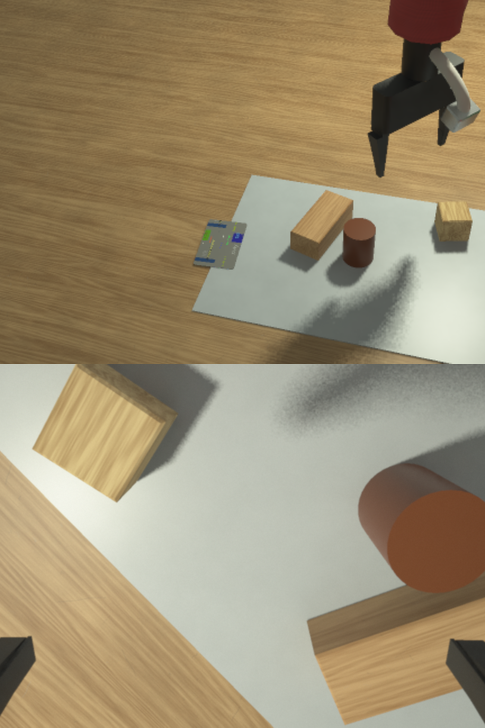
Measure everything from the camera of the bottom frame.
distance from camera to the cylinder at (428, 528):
0.177 m
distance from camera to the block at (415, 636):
0.212 m
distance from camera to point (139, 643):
0.255 m
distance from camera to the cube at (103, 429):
0.178 m
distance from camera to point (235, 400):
0.210 m
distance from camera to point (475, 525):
0.176 m
